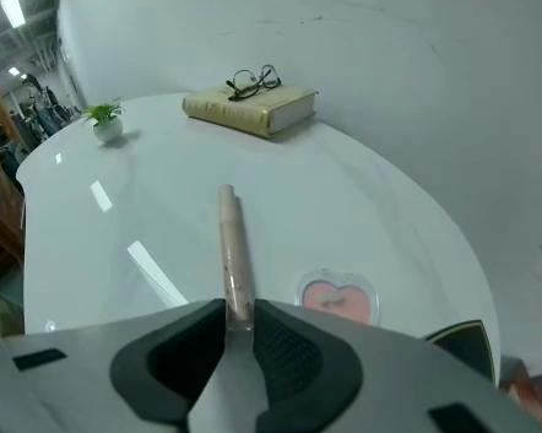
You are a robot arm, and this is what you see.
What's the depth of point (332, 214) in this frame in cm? 17.5 centimetres
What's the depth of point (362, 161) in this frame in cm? 24.0 centimetres
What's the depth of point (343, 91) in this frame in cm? 29.3 centimetres
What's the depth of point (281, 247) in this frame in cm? 15.0 centimetres
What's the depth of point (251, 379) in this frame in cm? 8.7 centimetres
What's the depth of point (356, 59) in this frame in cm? 24.9 centimetres
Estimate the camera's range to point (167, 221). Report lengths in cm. 15.9 centimetres
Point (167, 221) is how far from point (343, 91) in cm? 35.5 centimetres
